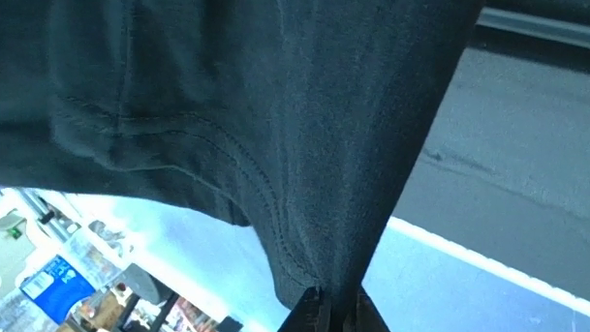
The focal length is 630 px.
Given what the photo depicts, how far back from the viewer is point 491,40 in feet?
0.667

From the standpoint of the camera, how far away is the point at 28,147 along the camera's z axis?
22.6cm

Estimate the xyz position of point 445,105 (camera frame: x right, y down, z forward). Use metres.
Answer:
(0.058, -0.023, 0.237)

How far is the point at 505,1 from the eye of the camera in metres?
0.191

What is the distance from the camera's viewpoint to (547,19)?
0.184 meters

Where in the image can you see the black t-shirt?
(167, 15)

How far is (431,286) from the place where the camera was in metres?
0.344

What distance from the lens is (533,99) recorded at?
20.4cm

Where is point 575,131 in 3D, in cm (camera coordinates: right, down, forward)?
(9.2, -1.1, 19.9)

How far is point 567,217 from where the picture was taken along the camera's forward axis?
0.750ft

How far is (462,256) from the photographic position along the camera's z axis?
0.980 ft

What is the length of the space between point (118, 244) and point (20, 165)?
2.342 feet
